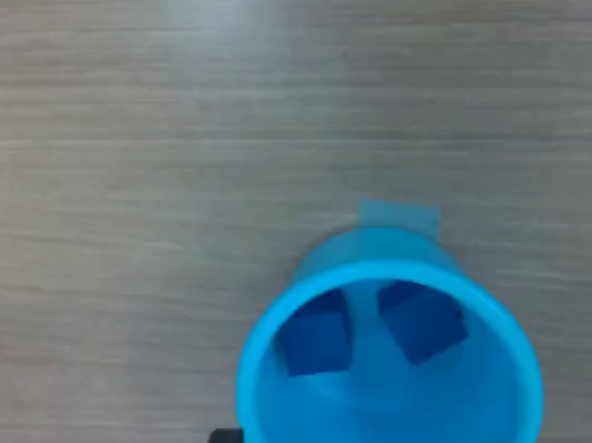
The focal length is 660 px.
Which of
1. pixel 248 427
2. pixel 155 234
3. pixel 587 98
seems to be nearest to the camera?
pixel 248 427

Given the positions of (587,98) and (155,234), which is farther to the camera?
(155,234)

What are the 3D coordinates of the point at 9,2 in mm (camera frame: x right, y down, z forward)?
(-115, -88, 266)

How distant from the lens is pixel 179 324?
11.70 inches

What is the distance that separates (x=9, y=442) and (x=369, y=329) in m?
0.183

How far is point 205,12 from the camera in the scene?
26.1 centimetres

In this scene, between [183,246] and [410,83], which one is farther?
[183,246]

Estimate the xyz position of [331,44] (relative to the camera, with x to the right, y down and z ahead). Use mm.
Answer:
(14, -70, 261)

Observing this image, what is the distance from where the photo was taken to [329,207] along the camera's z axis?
10.95 inches

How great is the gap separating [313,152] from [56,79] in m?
0.110

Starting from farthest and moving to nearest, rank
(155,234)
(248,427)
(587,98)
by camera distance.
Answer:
(155,234), (587,98), (248,427)

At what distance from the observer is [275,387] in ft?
0.852

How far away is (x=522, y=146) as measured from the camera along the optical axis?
26.5 cm

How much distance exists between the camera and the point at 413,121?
26.6 cm

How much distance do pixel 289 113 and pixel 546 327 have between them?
0.142 m

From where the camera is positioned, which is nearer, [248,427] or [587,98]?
[248,427]

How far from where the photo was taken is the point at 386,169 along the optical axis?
0.272 m

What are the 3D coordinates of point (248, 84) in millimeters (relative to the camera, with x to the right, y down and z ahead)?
(-19, -56, 267)

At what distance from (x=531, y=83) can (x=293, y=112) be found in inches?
3.69

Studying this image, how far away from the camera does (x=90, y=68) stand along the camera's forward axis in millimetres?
270

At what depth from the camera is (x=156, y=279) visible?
0.292 metres

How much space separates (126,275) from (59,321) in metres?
0.039

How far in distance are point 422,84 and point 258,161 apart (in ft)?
0.240
